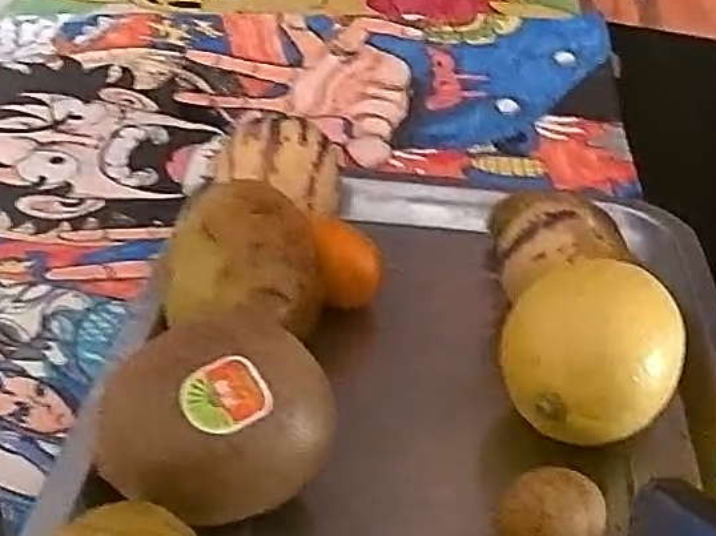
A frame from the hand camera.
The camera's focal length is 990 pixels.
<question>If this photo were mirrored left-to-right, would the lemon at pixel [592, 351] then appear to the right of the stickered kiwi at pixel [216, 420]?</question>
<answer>No</answer>
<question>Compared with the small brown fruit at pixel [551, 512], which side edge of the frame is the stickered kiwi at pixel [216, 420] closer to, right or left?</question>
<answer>Left</answer>
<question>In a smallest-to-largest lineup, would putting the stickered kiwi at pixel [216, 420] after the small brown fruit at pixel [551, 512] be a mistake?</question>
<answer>No</answer>
